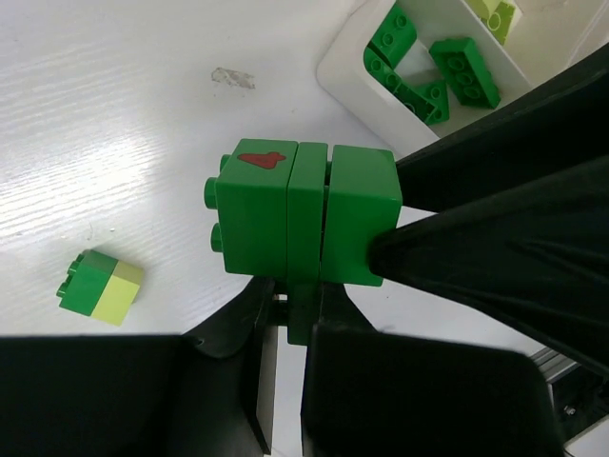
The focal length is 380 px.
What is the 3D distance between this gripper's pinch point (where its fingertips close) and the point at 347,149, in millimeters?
56

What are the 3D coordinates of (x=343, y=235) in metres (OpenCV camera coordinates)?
(0.011, 0.001, 0.106)

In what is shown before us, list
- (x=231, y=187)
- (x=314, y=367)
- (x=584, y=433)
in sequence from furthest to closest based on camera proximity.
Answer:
(x=584, y=433)
(x=231, y=187)
(x=314, y=367)

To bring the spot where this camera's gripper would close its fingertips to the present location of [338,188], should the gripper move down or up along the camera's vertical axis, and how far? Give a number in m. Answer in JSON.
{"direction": "up", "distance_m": 0.028}

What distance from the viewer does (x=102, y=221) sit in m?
0.255

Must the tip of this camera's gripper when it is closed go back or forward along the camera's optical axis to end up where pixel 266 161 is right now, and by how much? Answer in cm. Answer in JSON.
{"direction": "back", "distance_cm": 3.9}

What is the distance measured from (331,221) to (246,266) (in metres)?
0.031

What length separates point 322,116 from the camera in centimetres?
28.9

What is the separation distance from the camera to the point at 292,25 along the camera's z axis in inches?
10.47

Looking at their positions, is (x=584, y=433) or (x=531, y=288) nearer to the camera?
(x=531, y=288)

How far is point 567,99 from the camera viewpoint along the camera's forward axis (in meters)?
0.096

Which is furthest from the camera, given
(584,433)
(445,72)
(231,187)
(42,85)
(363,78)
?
(584,433)

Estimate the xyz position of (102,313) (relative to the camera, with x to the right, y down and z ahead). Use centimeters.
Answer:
(-13.1, 5.3, 24.0)

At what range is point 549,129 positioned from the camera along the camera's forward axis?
102 millimetres

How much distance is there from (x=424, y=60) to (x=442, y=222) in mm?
256

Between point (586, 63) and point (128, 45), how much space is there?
0.244 meters

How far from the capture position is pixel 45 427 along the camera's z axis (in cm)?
3.0

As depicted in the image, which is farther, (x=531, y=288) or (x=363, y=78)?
(x=363, y=78)

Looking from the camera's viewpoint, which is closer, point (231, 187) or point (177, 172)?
point (231, 187)

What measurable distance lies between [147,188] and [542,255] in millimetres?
242

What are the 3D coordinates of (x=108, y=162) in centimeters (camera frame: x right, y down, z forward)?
(-13.1, -4.7, 24.8)

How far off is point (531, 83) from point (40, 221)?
1.142 feet

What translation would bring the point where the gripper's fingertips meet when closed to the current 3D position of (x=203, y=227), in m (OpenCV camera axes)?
(-0.069, -0.020, 0.129)

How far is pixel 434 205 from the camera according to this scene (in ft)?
0.420

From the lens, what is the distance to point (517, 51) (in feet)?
0.988

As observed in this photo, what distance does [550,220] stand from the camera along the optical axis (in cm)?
7.8
